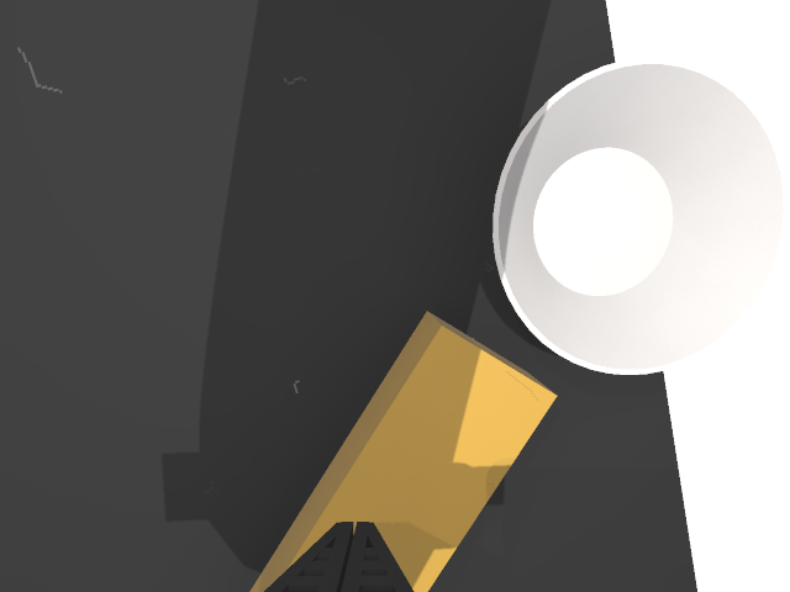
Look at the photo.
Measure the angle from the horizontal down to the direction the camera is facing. 80 deg
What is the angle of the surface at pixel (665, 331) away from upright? 40 deg
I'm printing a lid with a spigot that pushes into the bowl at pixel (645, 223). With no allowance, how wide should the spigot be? 8.6 cm
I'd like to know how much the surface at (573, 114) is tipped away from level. 50 deg
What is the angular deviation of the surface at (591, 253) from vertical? 90 deg
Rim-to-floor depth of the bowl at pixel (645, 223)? 2.2 cm
